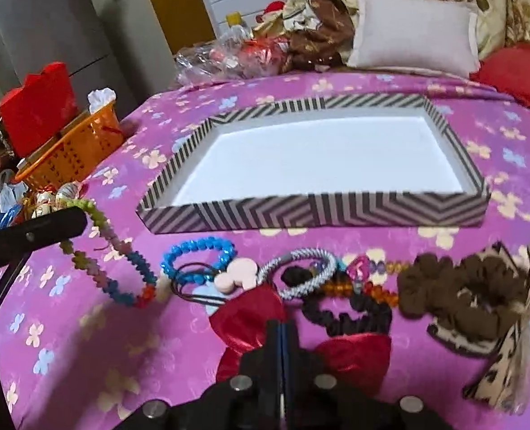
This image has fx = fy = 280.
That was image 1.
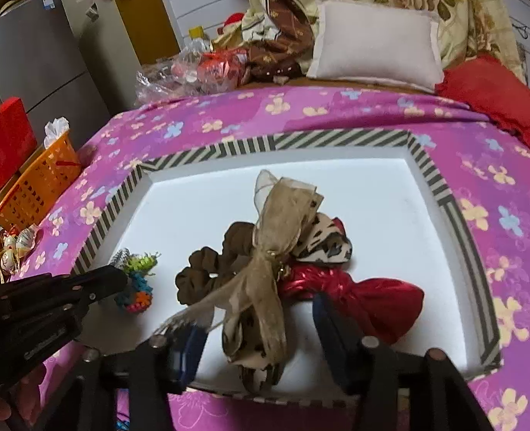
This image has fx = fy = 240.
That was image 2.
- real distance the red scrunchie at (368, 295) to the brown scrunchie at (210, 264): 4 inches
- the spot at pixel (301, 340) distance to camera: 5 inches
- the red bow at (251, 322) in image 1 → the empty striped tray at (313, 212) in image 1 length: 4 inches
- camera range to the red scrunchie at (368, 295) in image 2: 5 inches
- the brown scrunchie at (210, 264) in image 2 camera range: 6 inches
